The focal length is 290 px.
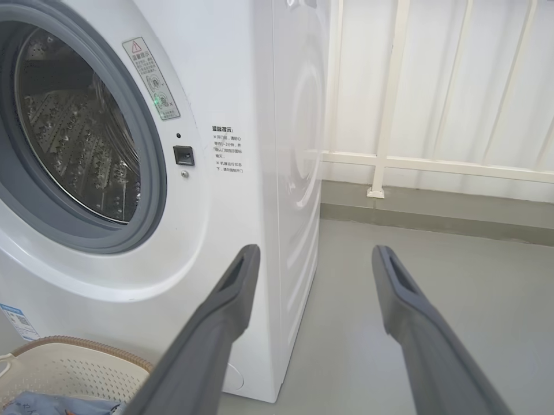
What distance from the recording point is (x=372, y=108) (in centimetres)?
101.7

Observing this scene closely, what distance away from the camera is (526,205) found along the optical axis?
42.28 inches

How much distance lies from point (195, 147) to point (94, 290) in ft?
1.08

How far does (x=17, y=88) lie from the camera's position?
444 millimetres

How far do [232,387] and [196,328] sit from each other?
510 mm

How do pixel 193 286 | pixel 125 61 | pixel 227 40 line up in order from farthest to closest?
pixel 193 286 → pixel 125 61 → pixel 227 40

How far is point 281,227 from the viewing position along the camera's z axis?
38.1cm

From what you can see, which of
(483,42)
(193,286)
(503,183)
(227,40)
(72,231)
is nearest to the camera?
(227,40)

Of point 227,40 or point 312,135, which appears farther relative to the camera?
point 312,135

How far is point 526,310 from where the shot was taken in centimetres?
66.8

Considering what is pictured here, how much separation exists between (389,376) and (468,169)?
80.1cm

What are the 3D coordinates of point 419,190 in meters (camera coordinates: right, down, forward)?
(0.624, -0.075, 1.202)

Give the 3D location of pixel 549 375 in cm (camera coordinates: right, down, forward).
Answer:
(55.6, 34.8, 51.2)

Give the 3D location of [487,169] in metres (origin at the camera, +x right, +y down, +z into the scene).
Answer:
(0.763, -0.140, 0.962)

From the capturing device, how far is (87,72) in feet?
1.98

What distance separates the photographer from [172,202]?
36.2cm

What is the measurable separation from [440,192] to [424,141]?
0.28 metres

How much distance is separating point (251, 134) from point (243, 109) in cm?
2.3

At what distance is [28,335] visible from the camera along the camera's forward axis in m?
0.62

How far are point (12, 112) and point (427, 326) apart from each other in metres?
0.61

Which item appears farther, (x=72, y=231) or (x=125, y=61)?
(x=72, y=231)

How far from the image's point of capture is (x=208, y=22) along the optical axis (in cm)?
23.8

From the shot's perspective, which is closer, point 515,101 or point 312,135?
point 312,135
